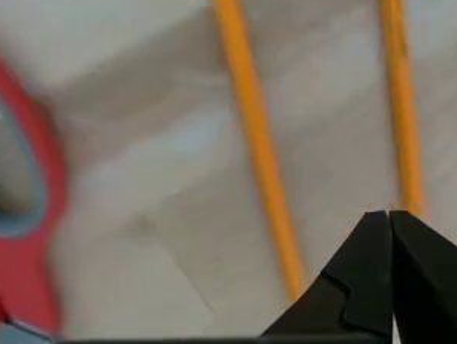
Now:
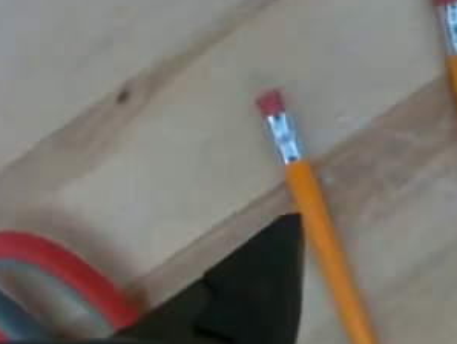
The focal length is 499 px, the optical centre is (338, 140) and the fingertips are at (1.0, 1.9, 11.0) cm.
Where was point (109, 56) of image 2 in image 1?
out of view
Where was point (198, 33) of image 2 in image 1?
out of view
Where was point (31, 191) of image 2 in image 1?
out of view
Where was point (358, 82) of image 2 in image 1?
out of view
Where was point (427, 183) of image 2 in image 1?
[342, 33]
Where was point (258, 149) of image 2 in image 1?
out of view
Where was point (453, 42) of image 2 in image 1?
out of view
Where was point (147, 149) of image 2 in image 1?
out of view
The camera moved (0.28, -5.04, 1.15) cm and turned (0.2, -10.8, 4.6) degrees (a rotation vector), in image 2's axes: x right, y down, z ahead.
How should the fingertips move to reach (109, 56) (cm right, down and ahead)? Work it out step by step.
In image 1: out of view, so can't triangulate
Depth by eye ≈ 13.2 cm
Right of the camera = (x - centre x) · depth / focal length = (109 - 338) · 13.2 / 499 = -6.1 cm
Down from the camera = (y - centre y) · depth / focal length = (56 - 140) · 13.2 / 499 = -2.2 cm
From the fingertips = (right, down, depth) - fingertips = (-6.1, -2.2, 13.2) - (1.0, 1.9, 11.0) = (-7.1, -4.1, 2.2) cm
Between the fingers? no
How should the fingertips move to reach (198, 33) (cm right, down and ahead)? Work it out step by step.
In image 1: out of view, so can't triangulate
Depth by eye ≈ 13.4 cm
Right of the camera = (x - centre x) · depth / focal length = (198 - 338) · 13.4 / 499 = -3.8 cm
Down from the camera = (y - centre y) · depth / focal length = (33 - 140) · 13.4 / 499 = -2.9 cm
From the fingertips = (right, down, depth) - fingertips = (-3.8, -2.9, 13.4) - (1.0, 1.9, 11.0) = (-4.8, -4.8, 2.4) cm
Between the fingers? no
